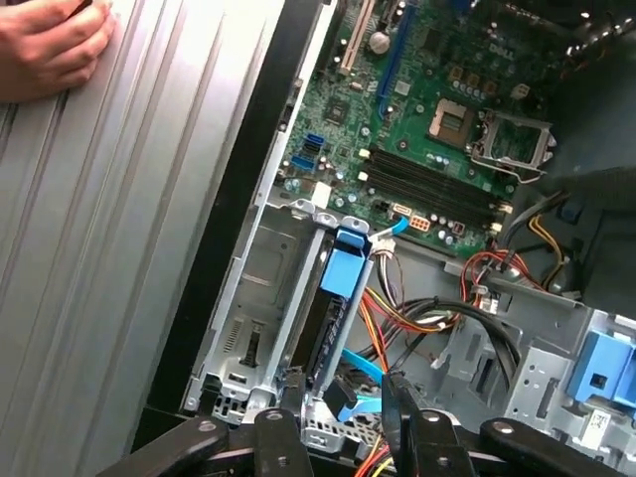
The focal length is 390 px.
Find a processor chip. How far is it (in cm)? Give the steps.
Location: (451, 124)
Edges: (445, 142), (459, 104)
Span in the image = sqrt((459 - 445)**2 + (142 - 104)**2) = 40 px
Physical span ~ 4.0 cm
Distance from the camera = focal length * physical span / span in the image = 390 * 4.0 / 40 = 39.0 cm
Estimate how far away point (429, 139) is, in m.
0.385
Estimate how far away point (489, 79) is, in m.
0.386
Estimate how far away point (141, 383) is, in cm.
39.3
